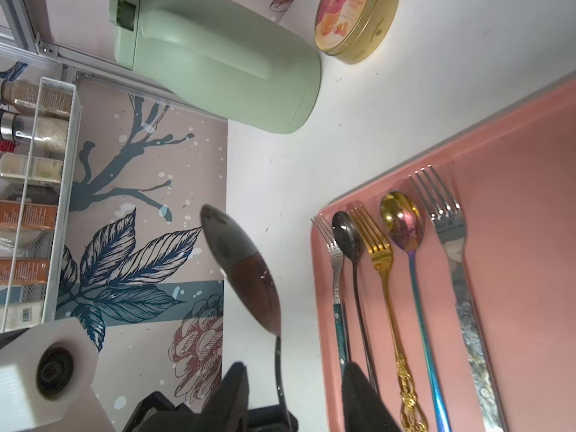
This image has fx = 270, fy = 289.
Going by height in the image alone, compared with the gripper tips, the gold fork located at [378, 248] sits higher.
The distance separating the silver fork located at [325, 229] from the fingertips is 26.6 cm.
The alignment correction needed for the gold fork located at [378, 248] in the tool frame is 8.6 cm right and 5.8 cm down.
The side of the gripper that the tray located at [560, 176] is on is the right.
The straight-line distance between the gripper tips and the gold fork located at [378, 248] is 20.4 cm.
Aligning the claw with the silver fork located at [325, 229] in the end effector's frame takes 4.0 cm right and 7.7 cm down.
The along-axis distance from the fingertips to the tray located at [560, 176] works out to 10.6 cm.
